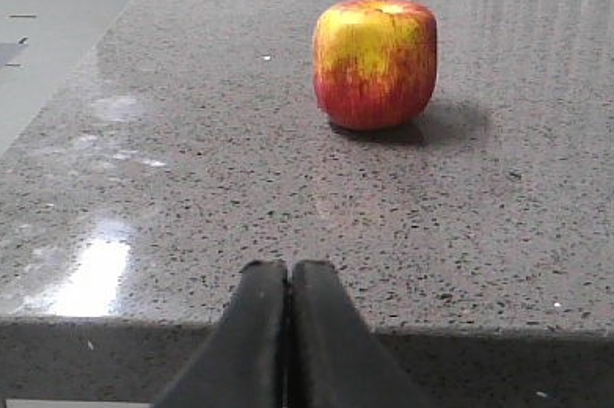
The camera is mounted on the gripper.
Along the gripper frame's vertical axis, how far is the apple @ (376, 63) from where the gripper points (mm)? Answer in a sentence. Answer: The TCP, moving up or down in the gripper's own frame to center on the apple @ (376, 63), needs to go 40 mm down.
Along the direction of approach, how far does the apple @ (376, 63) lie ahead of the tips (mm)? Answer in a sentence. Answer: Ignoring sideways offset, the apple @ (376, 63) is ahead of the fingertips along the gripper's pointing direction by 274 mm.
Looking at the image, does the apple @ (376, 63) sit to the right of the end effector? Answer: yes
